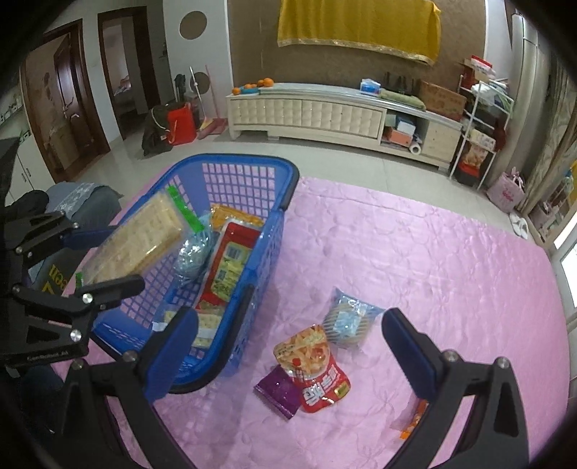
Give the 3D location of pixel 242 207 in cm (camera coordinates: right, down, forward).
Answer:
(-6.9, -5.4, 31.3)

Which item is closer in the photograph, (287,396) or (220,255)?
(287,396)

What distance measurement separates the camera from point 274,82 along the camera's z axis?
4.630ft

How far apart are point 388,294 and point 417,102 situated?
1394 millimetres

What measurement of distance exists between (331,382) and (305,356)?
0.040 m

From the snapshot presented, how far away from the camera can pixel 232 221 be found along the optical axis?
0.840 ft

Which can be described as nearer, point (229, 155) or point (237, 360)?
point (237, 360)

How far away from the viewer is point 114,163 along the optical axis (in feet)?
5.113

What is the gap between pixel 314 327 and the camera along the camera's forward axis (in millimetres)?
219

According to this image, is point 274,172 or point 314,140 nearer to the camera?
point 274,172

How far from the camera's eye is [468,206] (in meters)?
1.053

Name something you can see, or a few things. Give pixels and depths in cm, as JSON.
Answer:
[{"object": "purple packet", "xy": [278, 391], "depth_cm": 19.3}, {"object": "red pack", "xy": [229, 267], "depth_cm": 24.6}, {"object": "silver-blue pack", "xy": [192, 252], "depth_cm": 24.1}, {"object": "orange pack", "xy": [234, 217], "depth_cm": 26.2}, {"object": "cream cabinet", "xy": [324, 112], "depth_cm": 123.1}, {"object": "basket", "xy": [278, 202], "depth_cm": 19.9}]

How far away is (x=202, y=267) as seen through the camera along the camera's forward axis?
0.256 meters

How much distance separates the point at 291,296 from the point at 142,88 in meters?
3.720

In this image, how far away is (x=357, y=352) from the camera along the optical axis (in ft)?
0.730

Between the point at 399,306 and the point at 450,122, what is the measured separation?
1459 millimetres

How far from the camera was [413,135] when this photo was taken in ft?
3.940

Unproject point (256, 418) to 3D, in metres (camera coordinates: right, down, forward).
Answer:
(-0.034, 0.180, 0.177)
